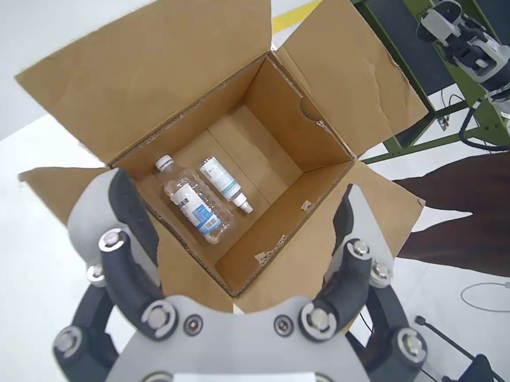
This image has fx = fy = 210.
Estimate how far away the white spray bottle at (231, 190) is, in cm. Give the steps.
Actual size ~ 13.9 cm
Opposite edges: (204, 160), (251, 212)
Size in pixels = sqrt((251 - 204)**2 + (212 - 160)**2) = 70 px
Depth = focal length * actual size / size in pixels = 210 * 13.9 / 70 = 41.7 cm
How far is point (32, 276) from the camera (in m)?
0.33
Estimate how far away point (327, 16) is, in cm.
29.2
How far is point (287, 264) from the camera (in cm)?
28.6
